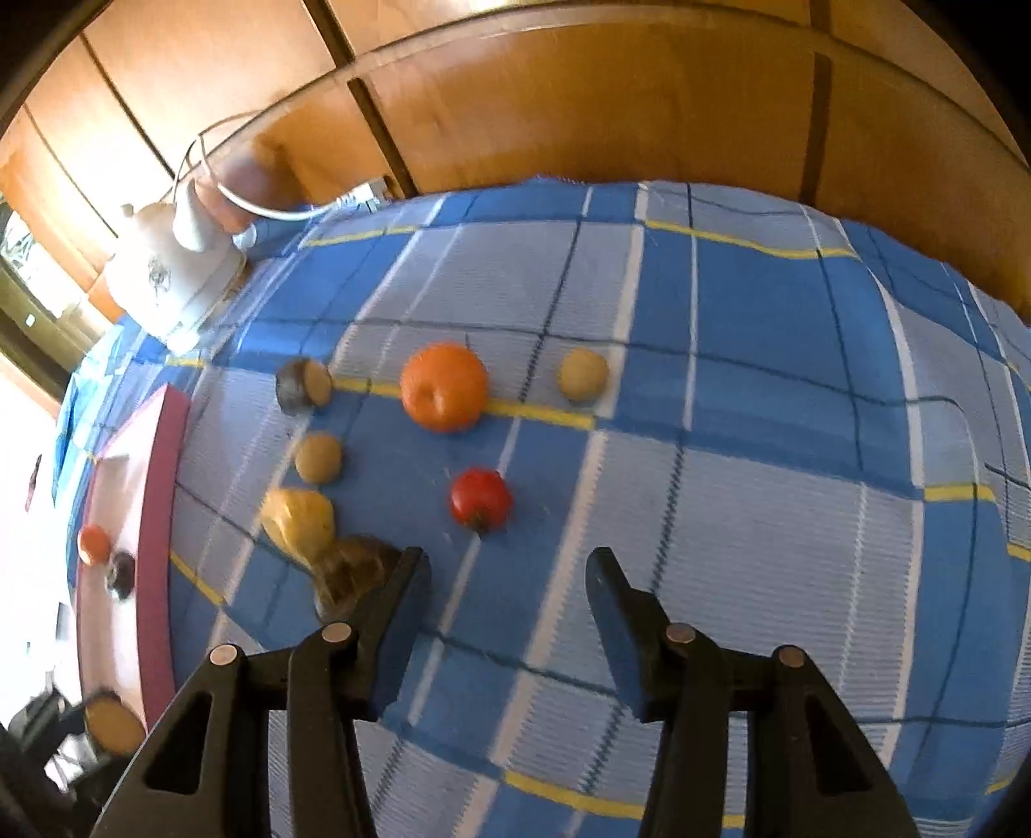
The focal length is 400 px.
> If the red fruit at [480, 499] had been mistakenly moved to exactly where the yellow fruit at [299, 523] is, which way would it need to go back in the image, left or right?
right
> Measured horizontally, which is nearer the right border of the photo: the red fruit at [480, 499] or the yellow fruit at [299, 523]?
the red fruit
